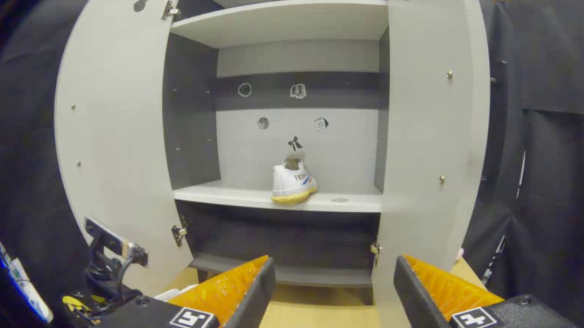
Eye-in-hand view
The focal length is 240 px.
Looking from the camera, how much further away is the spot at x=177, y=135 than the spot at x=419, y=152 (mm)? About 309 mm
Looking from the camera, how much further away is the spot at x=359, y=50 than the spot at x=234, y=195 (mm)? About 87 mm
Looking from the camera, how much further away is the shoe cabinet @ x=293, y=119 than the spot at x=341, y=205 (mm)? About 258 mm
